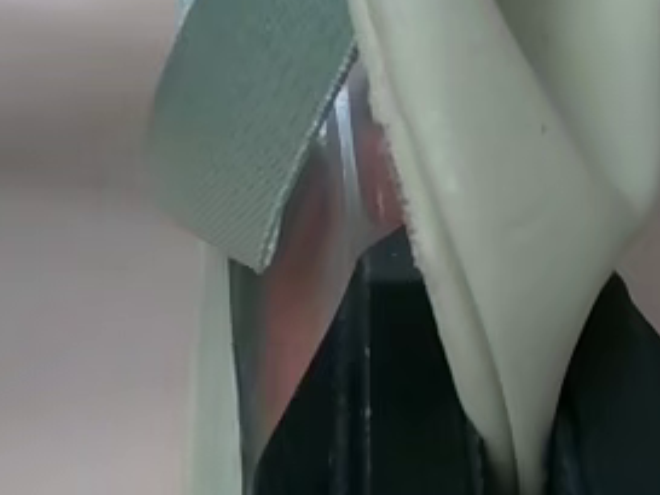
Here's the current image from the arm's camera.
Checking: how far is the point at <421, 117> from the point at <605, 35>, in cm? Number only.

2.0

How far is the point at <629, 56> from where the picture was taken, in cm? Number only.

7.4

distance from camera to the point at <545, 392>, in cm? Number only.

6.3

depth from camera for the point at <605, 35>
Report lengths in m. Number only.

0.075

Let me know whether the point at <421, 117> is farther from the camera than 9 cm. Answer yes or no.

No.

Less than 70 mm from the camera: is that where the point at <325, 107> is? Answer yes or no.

No.

